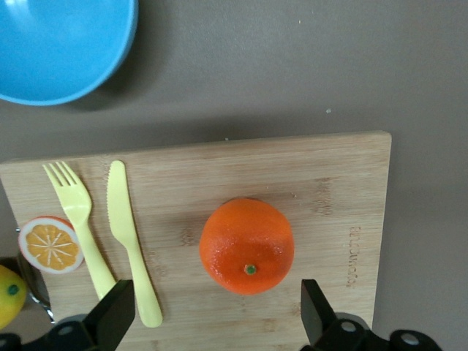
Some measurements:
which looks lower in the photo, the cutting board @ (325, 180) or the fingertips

the fingertips

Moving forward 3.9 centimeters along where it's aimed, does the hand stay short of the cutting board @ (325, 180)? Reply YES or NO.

YES

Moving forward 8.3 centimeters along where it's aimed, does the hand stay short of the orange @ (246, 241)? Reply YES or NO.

NO

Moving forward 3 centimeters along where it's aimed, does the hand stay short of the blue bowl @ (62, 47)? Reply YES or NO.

YES

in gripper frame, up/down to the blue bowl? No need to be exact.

up 15 centimeters

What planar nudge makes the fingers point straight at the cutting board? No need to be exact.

right 9 centimeters, up 5 centimeters

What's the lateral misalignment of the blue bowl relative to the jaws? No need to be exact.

left 12 centimeters

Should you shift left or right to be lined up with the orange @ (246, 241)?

right

